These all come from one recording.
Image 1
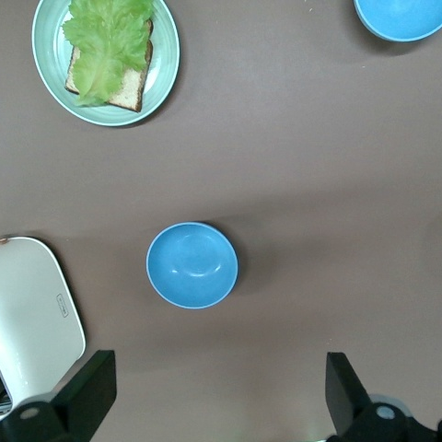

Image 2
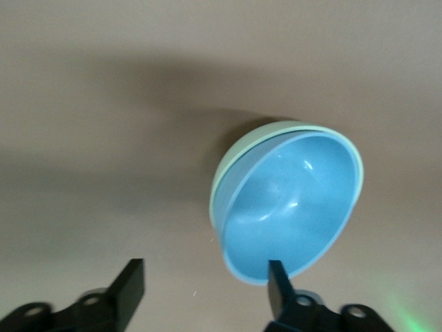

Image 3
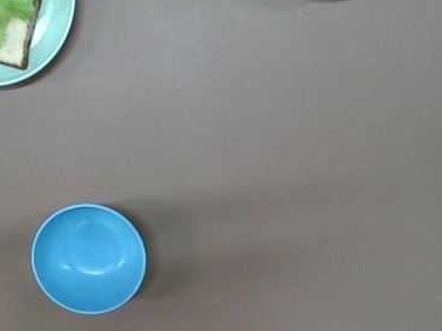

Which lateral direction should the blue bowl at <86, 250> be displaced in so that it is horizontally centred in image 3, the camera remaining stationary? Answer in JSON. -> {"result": "right"}
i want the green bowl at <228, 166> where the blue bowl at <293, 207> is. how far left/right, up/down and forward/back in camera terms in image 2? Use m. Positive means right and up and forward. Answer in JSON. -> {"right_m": 0.066, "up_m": -0.041, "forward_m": 0.052}
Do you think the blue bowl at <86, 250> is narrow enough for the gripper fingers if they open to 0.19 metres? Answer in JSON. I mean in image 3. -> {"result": true}
